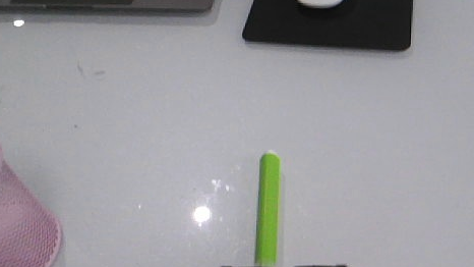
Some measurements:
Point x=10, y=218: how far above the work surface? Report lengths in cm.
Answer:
Relative to the work surface, the height of point x=10, y=218 is 6.4cm.
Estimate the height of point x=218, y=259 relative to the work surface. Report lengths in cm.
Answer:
Measured up from the work surface, point x=218, y=259 is at 0.0cm.
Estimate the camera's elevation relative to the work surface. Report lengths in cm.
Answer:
The lens's height over the work surface is 32.6cm.
